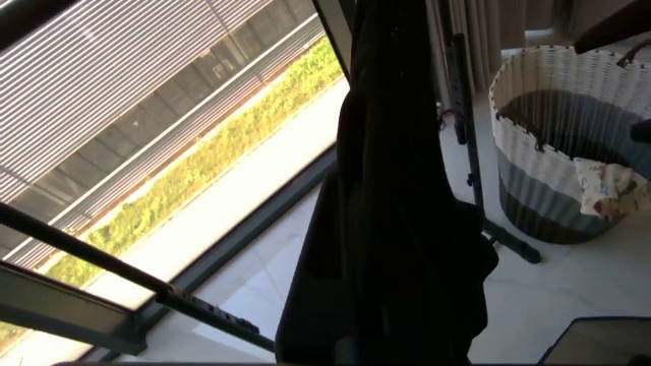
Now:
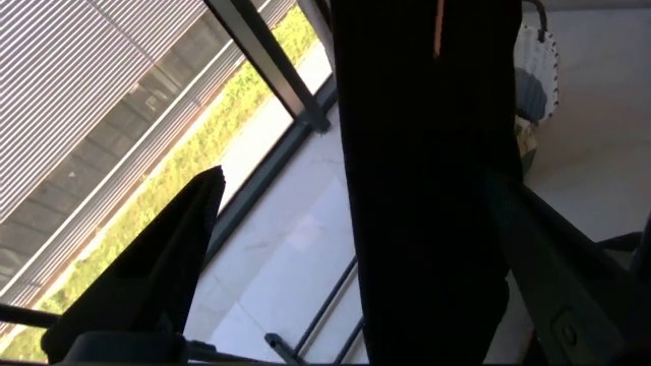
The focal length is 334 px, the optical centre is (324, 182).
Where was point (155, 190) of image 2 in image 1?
[204, 153]
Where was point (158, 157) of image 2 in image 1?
[214, 122]
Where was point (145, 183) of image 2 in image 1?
[197, 145]
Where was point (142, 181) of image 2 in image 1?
[195, 142]
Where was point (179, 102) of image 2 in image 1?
[243, 74]
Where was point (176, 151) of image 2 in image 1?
[231, 121]
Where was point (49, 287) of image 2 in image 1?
[97, 220]
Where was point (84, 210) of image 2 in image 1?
[139, 159]
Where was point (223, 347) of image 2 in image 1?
[251, 321]
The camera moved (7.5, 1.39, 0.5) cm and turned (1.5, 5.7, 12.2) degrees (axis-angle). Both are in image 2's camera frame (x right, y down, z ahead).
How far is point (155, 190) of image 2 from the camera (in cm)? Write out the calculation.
Same point in image 1: (204, 153)
Lens distortion: small
With the camera's turn undone = (204, 153) rotated by (-1.5, -5.7, -12.2) degrees = (163, 191)
Shift in x = 163 - 155 = 8 px, too small to triangulate
Estimated depth ≈ 280.3 cm
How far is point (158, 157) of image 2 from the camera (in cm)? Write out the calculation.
Same point in image 1: (214, 122)
Lens distortion: small
With the camera's turn undone = (214, 122) rotated by (-1.5, -5.7, -12.2) degrees = (167, 158)
Shift in x = 167 - 158 = 9 px, too small to triangulate
Estimated depth ≈ 286.2 cm
